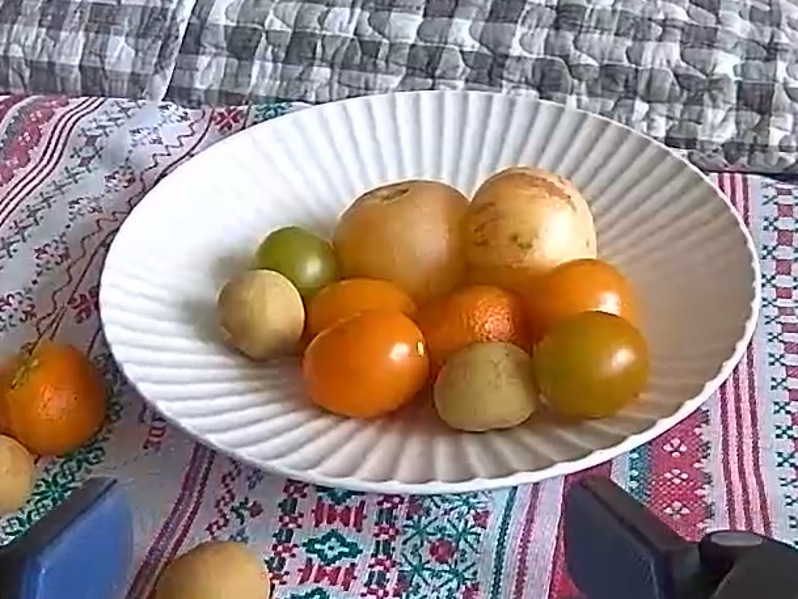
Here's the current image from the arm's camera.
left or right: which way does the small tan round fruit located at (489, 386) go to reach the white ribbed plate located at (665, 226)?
right
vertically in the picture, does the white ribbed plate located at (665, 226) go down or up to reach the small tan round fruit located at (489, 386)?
down
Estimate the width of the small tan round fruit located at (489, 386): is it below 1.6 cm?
nope
